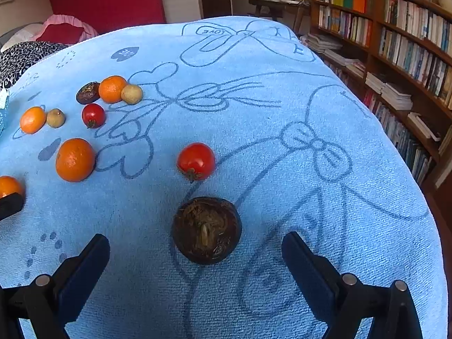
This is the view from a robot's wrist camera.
How far should the jaws open to grab the dark brown round fruit at pixel (205, 232), in inches?
Answer:
Around 1.6 in.
I'm wondering how far the red tomato at pixel (196, 160) is from the dark brown round fruit at pixel (205, 232). Report lengths in inches.
Answer:
Around 2.2 in.
How wide is the red tomato at pixel (196, 160) where the fingers would close on it, in inches?
Answer:
Around 1.0 in.
